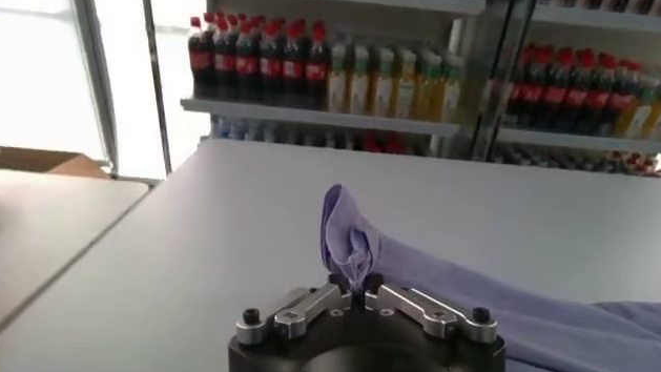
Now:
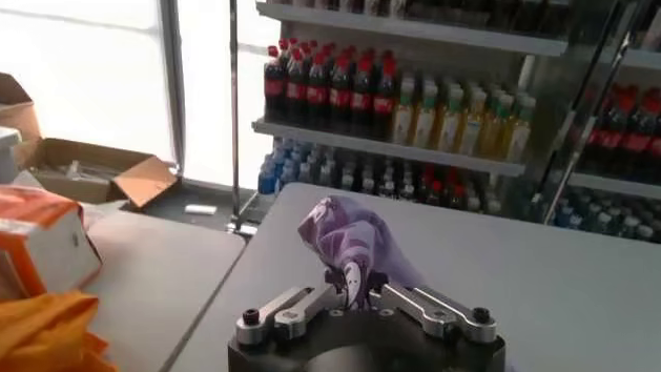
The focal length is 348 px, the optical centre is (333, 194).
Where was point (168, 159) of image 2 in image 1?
[99, 157]
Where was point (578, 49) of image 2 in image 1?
[496, 7]
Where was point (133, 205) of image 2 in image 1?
hidden
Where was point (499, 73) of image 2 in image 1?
[430, 40]
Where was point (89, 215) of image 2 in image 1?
out of view
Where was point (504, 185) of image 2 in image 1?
[445, 147]
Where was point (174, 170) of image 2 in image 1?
[108, 169]
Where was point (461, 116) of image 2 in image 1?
[394, 78]
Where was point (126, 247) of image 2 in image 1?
[3, 202]
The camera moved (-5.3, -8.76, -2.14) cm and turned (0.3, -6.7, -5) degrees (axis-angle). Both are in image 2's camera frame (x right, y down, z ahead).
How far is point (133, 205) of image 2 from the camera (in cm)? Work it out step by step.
In image 1: hidden, so can't triangulate
Depth: about 169.5 cm
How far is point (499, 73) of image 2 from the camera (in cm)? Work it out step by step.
In image 1: (430, 40)
Lens distortion: small
Without the rotation = (430, 40) rotated by (-0.3, 6.7, 5) degrees = (489, 47)
Parallax in y = 47 - 73 = -26 px
Pixels from centre = 47 - 194 = -147 px
Depth = (focal length * move down - pixels from centre * move ahead) / parallax = (348 * (-8.76) - (-147) * (-2.14)) / (-26) = (-3048.48 - 314.58) / (-26) = -3363.06 / (-26) = 129.3 cm
